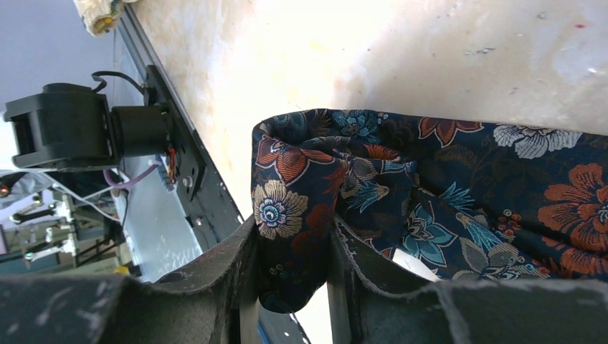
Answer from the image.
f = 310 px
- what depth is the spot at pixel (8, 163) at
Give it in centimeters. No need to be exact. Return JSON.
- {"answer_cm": 31}
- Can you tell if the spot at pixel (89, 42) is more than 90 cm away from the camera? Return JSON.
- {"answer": false}
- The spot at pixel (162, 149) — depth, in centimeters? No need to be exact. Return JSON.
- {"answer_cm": 39}
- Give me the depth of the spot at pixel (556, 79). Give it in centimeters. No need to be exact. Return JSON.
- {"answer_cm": 11}
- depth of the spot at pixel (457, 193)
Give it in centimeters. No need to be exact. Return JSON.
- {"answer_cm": 13}
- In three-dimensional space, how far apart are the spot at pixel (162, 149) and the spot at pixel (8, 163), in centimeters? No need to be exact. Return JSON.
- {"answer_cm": 15}
